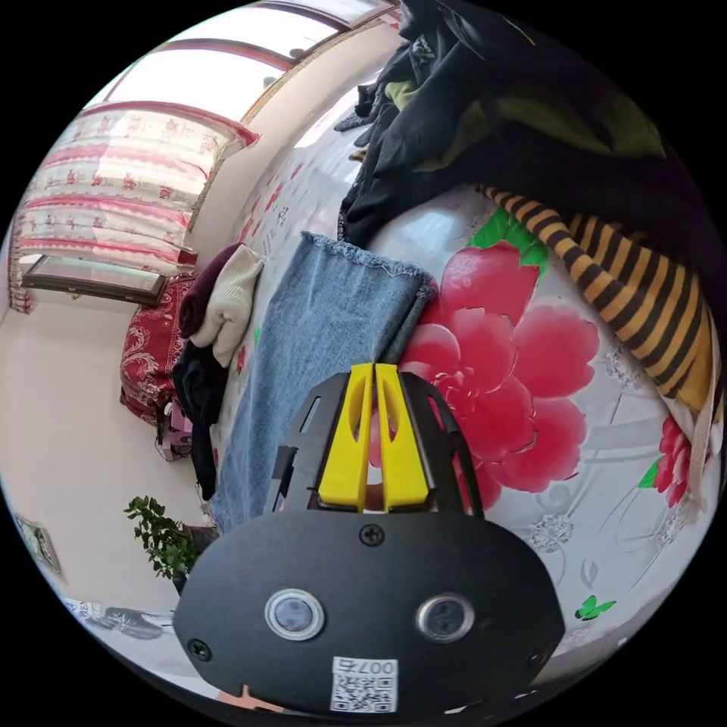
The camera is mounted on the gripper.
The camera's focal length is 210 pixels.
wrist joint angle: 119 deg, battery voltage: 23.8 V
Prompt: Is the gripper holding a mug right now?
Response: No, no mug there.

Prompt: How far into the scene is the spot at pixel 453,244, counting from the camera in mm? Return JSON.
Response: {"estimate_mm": 160}

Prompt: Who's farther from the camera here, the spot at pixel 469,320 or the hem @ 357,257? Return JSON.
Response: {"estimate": "hem @ 357,257"}

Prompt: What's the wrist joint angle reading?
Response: The wrist joint angle reads 119 deg.

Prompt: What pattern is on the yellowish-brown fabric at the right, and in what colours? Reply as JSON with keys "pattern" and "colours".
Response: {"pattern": "stripes", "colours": ["yellowish-brown", "black"]}

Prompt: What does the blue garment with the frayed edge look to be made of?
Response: Denim

